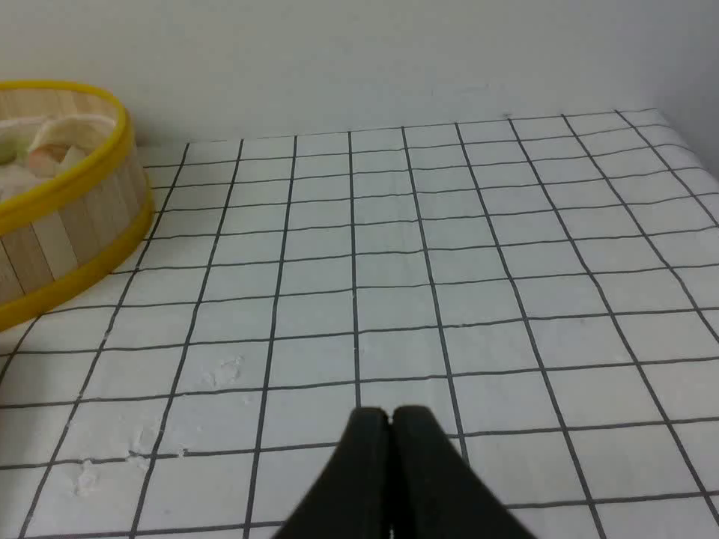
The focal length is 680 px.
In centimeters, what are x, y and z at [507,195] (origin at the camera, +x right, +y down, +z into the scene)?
(10.7, -5.3, 49.0)

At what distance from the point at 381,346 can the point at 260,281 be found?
101 mm

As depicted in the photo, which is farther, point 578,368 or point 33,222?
point 33,222

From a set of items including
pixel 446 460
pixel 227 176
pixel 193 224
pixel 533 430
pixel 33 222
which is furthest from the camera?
pixel 227 176

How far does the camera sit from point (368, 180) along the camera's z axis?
0.533 meters

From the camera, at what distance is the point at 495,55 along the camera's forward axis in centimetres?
56.6

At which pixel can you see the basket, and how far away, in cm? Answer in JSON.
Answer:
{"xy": [23, 248], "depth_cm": 39.1}

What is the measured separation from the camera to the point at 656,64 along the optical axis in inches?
22.56

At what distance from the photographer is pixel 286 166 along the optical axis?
56.6cm

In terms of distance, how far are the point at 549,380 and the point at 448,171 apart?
241mm

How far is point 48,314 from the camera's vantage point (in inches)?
16.19

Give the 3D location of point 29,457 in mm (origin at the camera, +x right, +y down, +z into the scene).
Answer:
(-153, 87, 317)

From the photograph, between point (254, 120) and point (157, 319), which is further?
point (254, 120)

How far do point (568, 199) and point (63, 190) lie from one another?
12.97 inches

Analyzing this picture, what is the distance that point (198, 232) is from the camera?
0.485 meters

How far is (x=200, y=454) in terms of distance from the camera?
0.310 m

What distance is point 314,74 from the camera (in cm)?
57.2

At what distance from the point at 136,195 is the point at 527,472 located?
32.6cm
